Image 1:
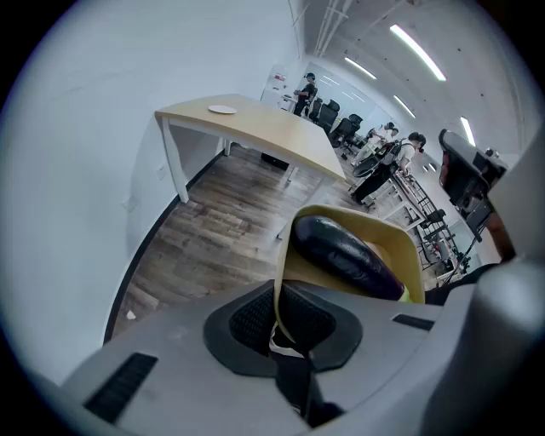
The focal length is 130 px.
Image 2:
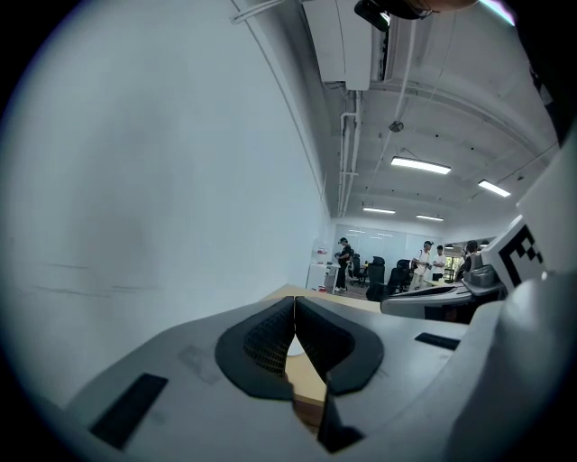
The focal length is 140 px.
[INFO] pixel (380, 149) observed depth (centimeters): 220
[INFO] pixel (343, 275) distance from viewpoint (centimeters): 334
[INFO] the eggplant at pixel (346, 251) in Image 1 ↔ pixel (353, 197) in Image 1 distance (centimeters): 233
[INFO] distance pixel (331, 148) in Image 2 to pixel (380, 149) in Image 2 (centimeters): 103
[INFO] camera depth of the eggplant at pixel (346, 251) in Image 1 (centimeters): 10
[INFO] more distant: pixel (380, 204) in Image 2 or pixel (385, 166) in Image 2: pixel (380, 204) in Image 2
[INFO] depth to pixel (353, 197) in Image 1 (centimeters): 199
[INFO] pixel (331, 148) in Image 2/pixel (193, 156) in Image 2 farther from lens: pixel (331, 148) in Image 2
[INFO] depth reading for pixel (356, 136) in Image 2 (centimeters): 149
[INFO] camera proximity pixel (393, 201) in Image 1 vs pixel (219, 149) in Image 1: pixel (219, 149) in Image 1
